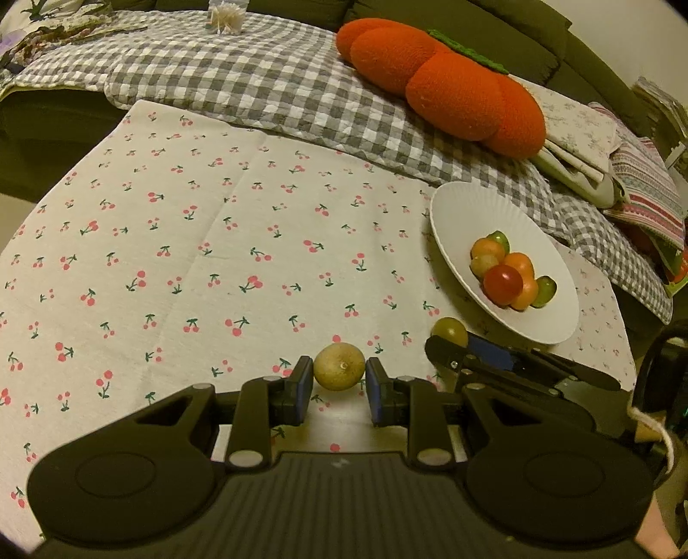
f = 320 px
Q1. Find the distance between pixel x=209, y=75 and the camera. Report lengths in meters. Tell me briefly.
A1. Around 0.308 meters.

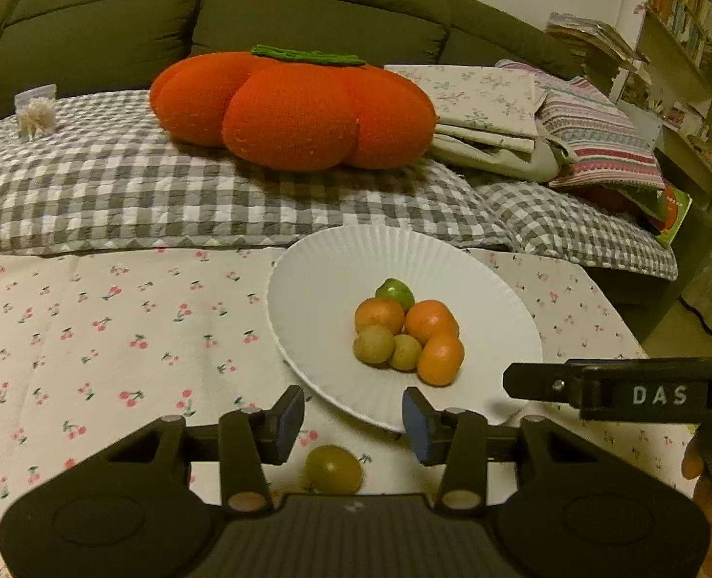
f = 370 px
Q2. Find the distance between pixel x=322, y=353 and the camera. Report lengths in meters. Tell me briefly.
A2. Around 0.233 meters.

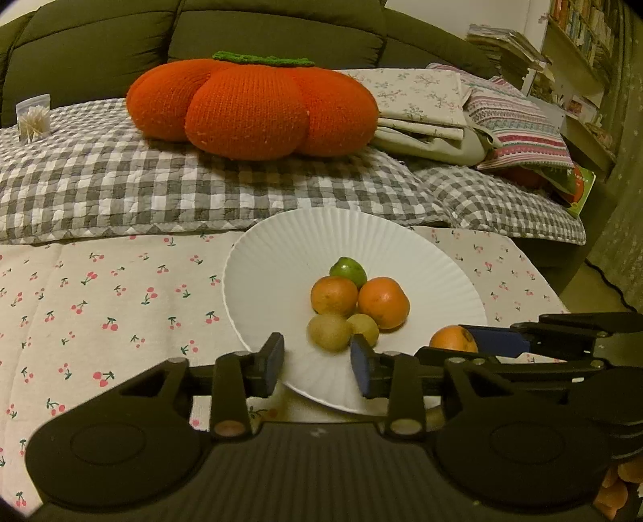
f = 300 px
Q3. Find the distance between pixel x=248, y=488 and the camera. Report lengths in meters. Tell me briefly.
A3. Around 0.042 meters.

